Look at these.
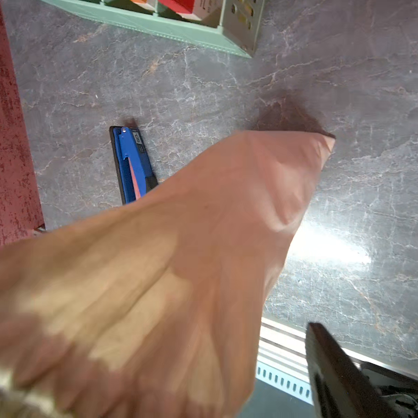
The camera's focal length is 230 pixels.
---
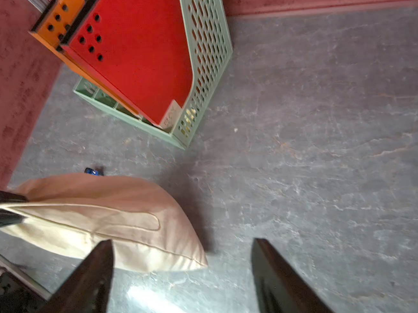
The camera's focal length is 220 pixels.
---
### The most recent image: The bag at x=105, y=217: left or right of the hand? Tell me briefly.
Left.

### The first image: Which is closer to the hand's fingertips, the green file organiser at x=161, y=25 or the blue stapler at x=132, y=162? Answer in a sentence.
That would be the green file organiser.

